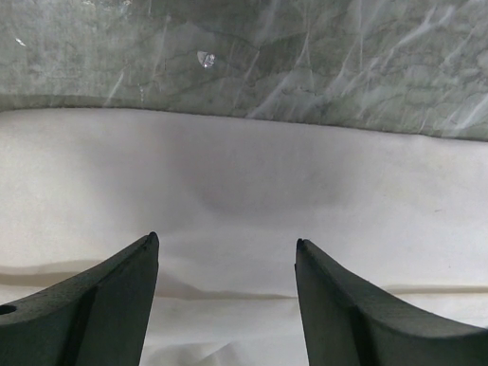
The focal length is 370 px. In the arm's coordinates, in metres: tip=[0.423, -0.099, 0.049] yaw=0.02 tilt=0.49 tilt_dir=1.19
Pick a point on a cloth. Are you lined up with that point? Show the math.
Cloth: at (47, 192)
Going straight down, the gripper lands at: (215, 209)
Gap right in the image ~ -0.073 m
Gap up in the image ~ 0.015 m
Image right, in the arm's axes = (cos(yaw), sin(yaw)) = (cos(0.02), sin(0.02)) = (1.000, 0.020)
Image up, in the arm's axes = (-sin(yaw), cos(yaw)) = (-0.020, 1.000)
Move = gap right * image right + gap up * image up = -0.073 * (1.000, 0.020) + 0.015 * (-0.020, 1.000) = (-0.073, 0.014) m
Target = tip + move = (0.423, -0.099) + (-0.073, 0.014) = (0.350, -0.085) m
Length of the move = sqrt((-0.073)**2 + 0.014**2) = 0.074 m
Lined up (within 0.02 m)? 0.074 >= 0.02, so no
